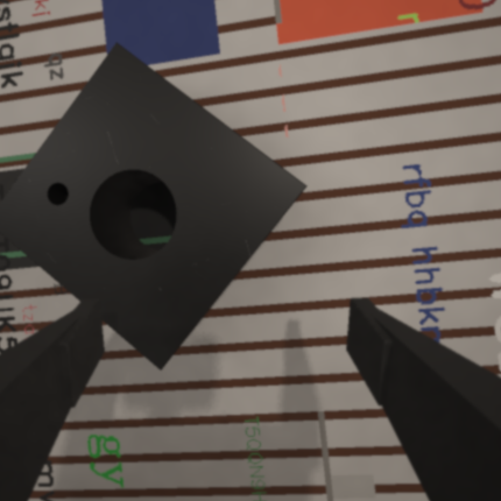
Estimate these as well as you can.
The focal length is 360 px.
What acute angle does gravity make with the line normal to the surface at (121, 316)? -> 0°
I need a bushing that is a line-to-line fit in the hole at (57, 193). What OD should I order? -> 1.0 centimeters
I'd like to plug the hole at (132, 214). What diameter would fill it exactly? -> 3.9 centimeters
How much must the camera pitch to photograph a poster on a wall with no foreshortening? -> 85°
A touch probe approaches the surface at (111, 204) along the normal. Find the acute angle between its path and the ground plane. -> 0°
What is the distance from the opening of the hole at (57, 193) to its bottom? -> 1.5 centimeters
